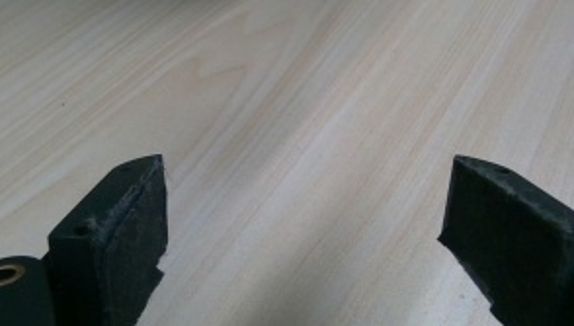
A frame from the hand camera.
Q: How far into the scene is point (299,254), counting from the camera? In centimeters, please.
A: Approximately 16.0 centimeters.
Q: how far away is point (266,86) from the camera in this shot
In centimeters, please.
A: I'd say 19.9 centimeters.
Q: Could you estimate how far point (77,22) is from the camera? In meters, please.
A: Point (77,22) sits about 0.211 meters away.
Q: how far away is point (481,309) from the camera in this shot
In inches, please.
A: The camera is 6.1 inches from point (481,309).
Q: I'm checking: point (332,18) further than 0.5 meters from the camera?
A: no
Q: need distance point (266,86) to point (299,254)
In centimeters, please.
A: ~8.2 centimeters
